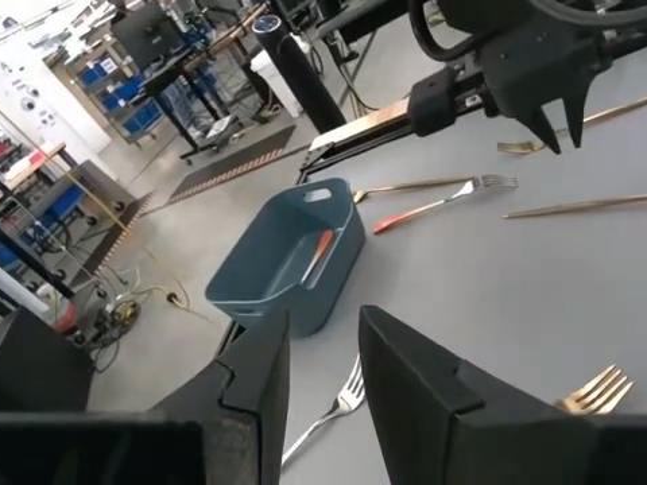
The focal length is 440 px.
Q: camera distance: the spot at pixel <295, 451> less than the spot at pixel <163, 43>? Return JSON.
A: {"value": true}
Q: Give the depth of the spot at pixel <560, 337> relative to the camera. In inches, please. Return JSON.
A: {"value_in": 13.2}
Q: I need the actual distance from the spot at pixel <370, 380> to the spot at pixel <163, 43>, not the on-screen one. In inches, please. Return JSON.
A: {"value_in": 177.5}
